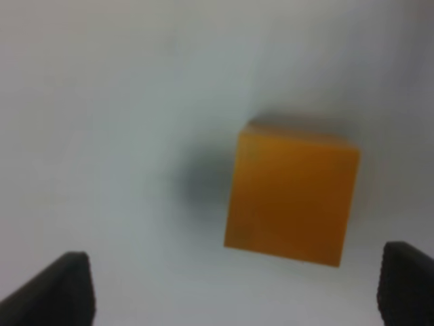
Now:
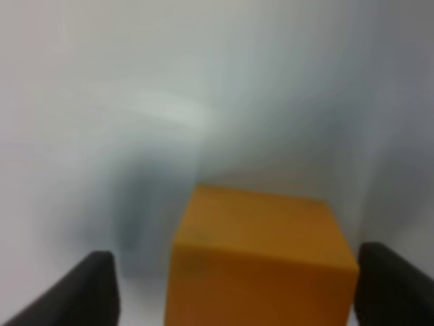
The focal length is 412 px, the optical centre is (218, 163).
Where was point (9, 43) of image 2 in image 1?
[116, 26]
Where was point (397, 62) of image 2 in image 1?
[382, 35]
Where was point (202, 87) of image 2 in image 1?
[246, 55]
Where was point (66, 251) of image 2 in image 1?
[147, 174]
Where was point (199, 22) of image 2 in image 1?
[245, 10]
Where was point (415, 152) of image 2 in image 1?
[397, 99]
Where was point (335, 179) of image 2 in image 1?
[340, 119]
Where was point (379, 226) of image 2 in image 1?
[372, 154]
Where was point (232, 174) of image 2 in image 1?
[266, 116]
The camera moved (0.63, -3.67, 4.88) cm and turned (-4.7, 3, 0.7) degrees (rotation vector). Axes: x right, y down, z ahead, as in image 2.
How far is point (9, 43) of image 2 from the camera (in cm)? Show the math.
Same point in image 1: (116, 26)
Lens distortion: small
Corrected for the turn = (116, 26) rotated by (4.7, -3, -0.7) degrees = (87, -14)
Disparity in x = 87 - 9 = 78 px
Pixels from centre = 87 - 218 = -131 px
Depth = (focal length × move right - pixels from centre × move ahead) / disparity = (412 × 0.63 - (-131) × 4.88) / 78 = (259.56 - (-639.28)) / 78 = 898.84 / 78 = 11.5 cm
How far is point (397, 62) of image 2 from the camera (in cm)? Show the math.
Same point in image 1: (382, 35)
Lens distortion: small
Corrected for the turn = (382, 35) rotated by (4.7, -3, -0.7) degrees = (360, -2)
Disparity in y = -2 - 62 = -64 px
Pixels from centre = -2 - 163 = -165 px
Depth = (focal length × move down - pixels from centre × move ahead) / disparity = (412 × (-3.67) - (-165) × 4.88) / (-64) = (-1512.04 - (-805.2)) / (-64) = -706.84 / (-64) = 11.0 cm
